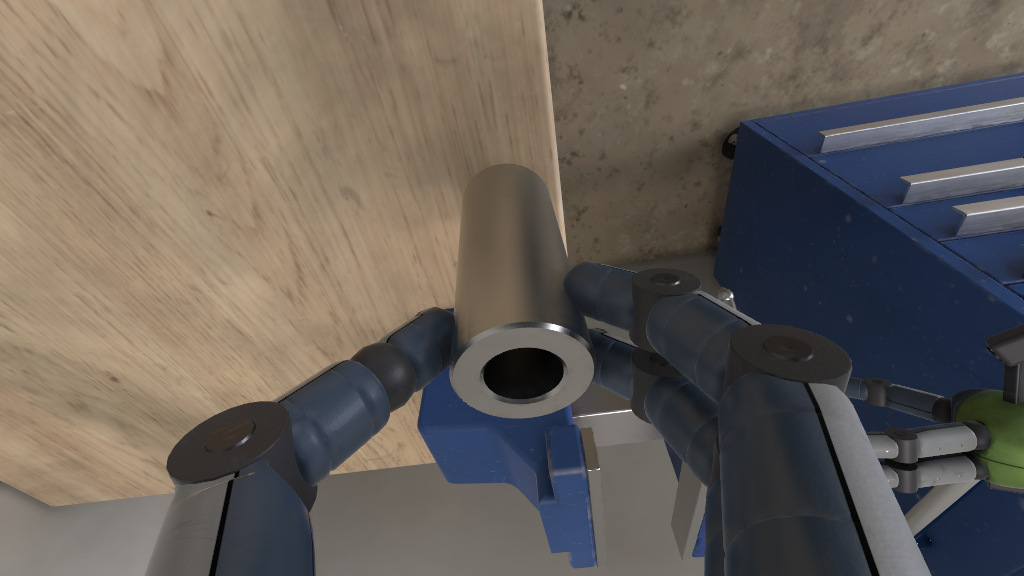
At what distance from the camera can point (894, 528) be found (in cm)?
4.2

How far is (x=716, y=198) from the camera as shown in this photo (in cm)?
123.1

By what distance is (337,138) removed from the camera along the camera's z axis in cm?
22.3

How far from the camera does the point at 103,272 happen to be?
273 millimetres

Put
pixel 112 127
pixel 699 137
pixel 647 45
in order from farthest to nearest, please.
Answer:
pixel 699 137 → pixel 647 45 → pixel 112 127

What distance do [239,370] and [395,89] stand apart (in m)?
0.269

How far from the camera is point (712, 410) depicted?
0.296 ft

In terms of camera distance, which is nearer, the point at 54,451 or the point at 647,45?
the point at 54,451

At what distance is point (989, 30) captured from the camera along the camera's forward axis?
3.198 ft

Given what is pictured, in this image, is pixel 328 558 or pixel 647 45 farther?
pixel 647 45

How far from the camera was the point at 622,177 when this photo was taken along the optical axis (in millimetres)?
1181

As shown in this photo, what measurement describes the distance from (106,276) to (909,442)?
1.821 ft

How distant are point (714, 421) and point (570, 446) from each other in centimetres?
14.1

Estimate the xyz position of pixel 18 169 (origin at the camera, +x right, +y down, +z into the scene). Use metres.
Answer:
(-0.273, -0.066, 0.229)

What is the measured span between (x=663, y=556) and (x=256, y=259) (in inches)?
31.34

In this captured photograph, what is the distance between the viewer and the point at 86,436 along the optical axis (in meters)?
0.391

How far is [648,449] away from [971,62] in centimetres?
124.1

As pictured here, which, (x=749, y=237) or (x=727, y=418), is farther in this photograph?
(x=749, y=237)

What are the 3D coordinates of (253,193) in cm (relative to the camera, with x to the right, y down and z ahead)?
(-15.1, -5.5, 24.2)

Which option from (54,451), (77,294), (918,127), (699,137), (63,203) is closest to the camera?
(63,203)

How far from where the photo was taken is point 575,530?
0.252m

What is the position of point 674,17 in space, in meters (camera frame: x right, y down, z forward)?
(0.370, -0.616, 0.940)

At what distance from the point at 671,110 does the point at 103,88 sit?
1.120 metres
